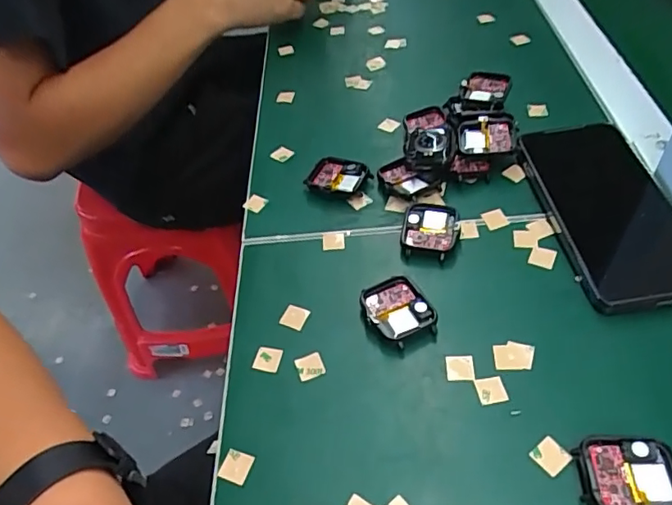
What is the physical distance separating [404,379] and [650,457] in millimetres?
126

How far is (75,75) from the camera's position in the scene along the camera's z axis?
1.658 feet

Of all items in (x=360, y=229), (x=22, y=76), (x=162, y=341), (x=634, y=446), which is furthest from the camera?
(x=162, y=341)

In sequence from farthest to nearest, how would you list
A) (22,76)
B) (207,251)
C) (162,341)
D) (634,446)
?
(162,341)
(207,251)
(22,76)
(634,446)

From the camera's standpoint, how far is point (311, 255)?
390mm

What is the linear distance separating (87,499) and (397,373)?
170 millimetres

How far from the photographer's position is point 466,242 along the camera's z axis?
37.9 cm

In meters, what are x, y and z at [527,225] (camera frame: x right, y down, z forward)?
(0.134, -0.019, 0.383)

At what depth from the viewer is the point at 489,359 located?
1.046ft

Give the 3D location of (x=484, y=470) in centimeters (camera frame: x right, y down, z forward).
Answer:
(7.6, 11.0, 27.7)

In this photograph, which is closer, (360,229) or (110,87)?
(360,229)

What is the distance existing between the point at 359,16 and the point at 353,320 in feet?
1.373

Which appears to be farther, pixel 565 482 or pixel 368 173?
pixel 368 173

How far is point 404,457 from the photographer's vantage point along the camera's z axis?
283 mm

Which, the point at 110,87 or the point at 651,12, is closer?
the point at 110,87

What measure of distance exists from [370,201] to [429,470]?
0.206m

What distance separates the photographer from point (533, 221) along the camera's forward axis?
1.262ft

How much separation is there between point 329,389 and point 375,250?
0.106 m

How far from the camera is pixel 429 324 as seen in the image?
329mm

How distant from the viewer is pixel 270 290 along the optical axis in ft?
1.213

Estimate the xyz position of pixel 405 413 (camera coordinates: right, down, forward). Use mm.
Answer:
(38, 89, 300)

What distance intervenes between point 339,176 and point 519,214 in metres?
0.138

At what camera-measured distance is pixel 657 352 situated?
30.8cm
